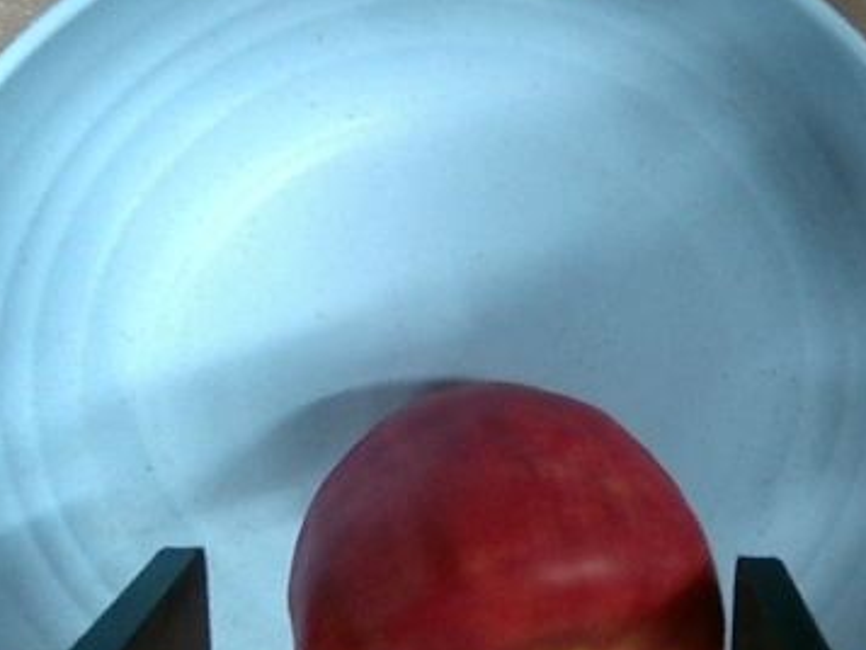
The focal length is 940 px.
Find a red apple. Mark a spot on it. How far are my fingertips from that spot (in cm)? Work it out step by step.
Where the fingertips would meet: at (472, 615), depth ≈ 16.4 cm
Red apple: at (505, 600), depth ≈ 13.2 cm
Forward = object depth - fingertip depth = 13.2 - 16.4 = -3.2 cm
Right of the fingertips ≈ 0.7 cm
Down from the fingertips ≈ -1.4 cm
Total distance = √(forward² + right² + down²) = √((-3.2)² + 0.7² + (-1.4)²) = 3.6 cm
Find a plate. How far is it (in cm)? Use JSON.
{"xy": [374, 139], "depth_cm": 16.9}
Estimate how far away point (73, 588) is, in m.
0.183
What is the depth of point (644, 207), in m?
0.178
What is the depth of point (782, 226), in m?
0.179
